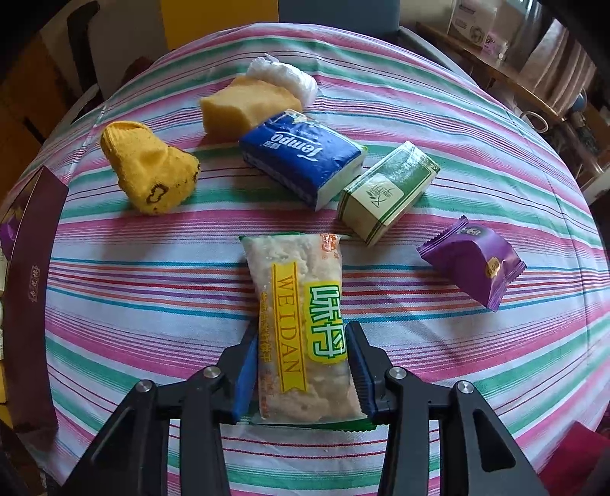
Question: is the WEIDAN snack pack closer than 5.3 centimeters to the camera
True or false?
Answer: false

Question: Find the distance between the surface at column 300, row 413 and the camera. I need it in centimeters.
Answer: 9.2 centimeters

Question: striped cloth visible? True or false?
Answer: true

